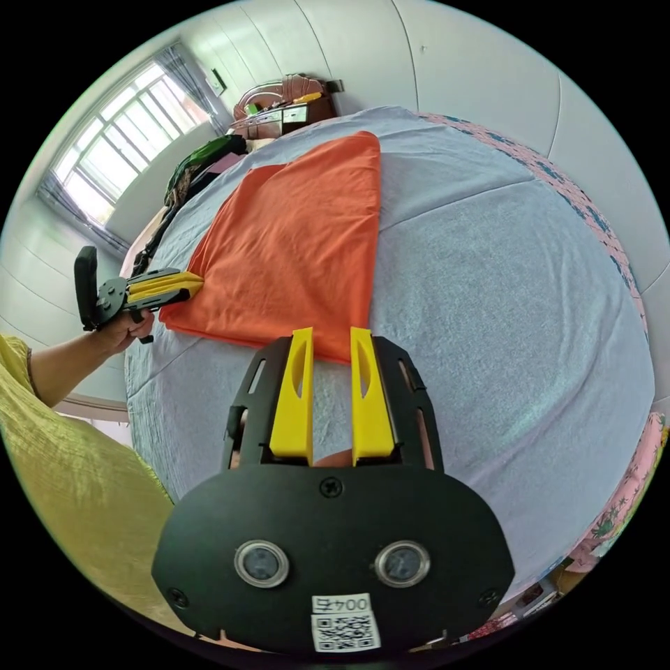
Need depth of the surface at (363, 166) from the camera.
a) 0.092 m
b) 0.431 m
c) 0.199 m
c) 0.199 m
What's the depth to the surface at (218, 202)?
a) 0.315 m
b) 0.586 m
a) 0.315 m
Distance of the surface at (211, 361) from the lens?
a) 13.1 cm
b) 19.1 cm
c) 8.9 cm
b) 19.1 cm
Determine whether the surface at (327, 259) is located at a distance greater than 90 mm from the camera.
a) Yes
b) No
a) Yes
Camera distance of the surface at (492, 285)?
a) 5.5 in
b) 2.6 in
a) 5.5 in
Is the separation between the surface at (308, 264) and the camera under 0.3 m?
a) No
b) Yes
b) Yes
